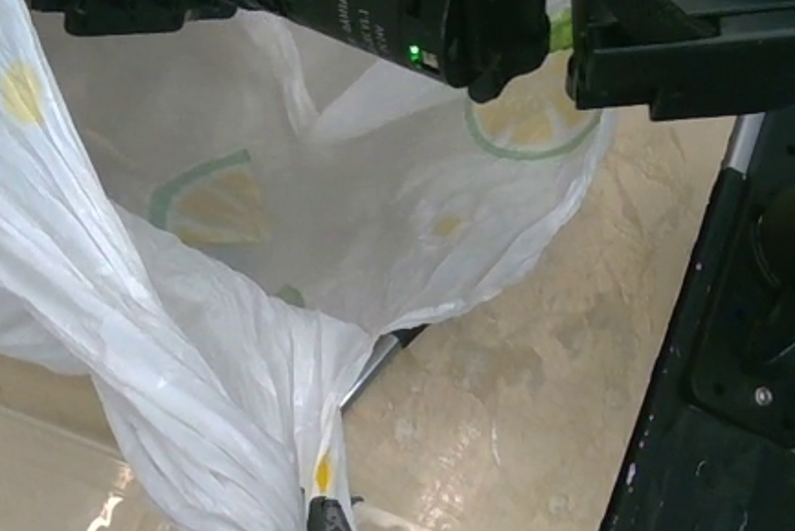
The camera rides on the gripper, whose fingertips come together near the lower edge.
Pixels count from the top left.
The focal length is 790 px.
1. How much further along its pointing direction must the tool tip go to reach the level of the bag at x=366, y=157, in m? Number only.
0.225
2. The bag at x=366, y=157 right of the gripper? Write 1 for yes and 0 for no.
1
